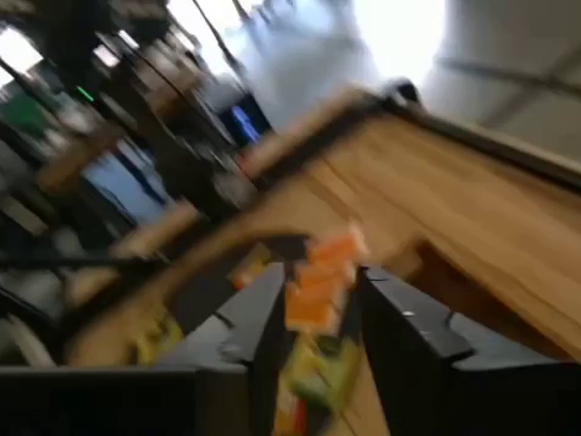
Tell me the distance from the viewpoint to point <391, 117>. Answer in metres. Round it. 0.73
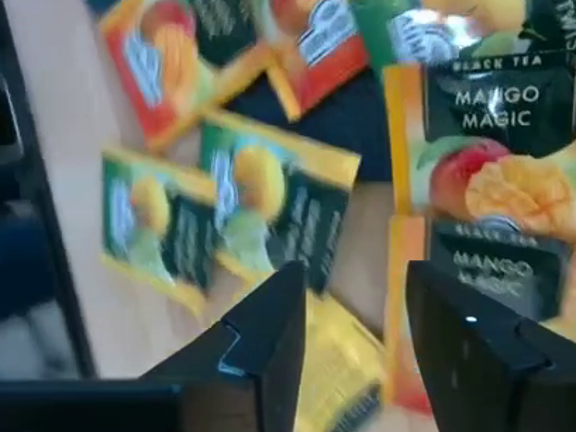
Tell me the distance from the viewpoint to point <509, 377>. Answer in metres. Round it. 0.06
